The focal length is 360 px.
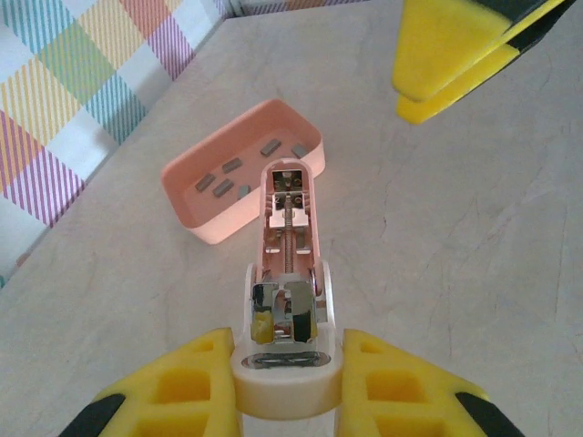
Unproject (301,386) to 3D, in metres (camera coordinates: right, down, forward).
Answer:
(0.003, 0.031, 0.066)

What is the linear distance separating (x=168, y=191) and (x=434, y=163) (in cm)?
30.3

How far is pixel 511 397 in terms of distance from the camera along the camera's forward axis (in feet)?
0.787

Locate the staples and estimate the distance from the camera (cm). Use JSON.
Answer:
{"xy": [232, 166], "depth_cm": 46.6}

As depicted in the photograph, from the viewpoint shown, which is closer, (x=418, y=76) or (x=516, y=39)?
(x=418, y=76)

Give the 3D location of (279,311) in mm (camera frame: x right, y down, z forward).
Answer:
(-2, 24, 92)

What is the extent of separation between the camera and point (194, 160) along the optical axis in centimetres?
46.1

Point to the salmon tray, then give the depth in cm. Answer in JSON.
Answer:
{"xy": [196, 217], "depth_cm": 43.8}

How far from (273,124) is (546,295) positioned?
35.3cm

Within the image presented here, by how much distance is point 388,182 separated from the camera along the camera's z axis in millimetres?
378

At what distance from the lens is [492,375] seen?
250 millimetres

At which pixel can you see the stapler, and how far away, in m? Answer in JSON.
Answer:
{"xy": [290, 232], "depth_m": 0.137}

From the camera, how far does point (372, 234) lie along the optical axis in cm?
34.8

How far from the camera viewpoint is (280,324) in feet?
0.288

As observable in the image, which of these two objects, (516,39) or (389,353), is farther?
(516,39)

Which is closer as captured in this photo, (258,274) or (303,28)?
(258,274)

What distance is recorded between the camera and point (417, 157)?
0.384m

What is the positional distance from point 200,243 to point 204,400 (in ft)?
1.174

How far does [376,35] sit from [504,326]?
461 millimetres

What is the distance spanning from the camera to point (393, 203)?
361mm
